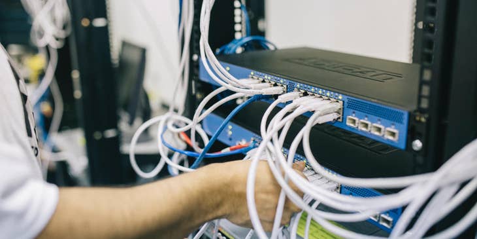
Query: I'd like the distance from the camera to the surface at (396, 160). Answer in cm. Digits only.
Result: 108.1
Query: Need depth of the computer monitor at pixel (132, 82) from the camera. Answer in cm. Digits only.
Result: 233.2
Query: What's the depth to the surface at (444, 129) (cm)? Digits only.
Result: 91.2
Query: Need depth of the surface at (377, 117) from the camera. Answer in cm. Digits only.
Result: 97.3
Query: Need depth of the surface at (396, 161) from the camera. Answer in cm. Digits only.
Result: 107.8
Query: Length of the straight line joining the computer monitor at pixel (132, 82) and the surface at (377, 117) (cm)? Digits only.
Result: 150.9
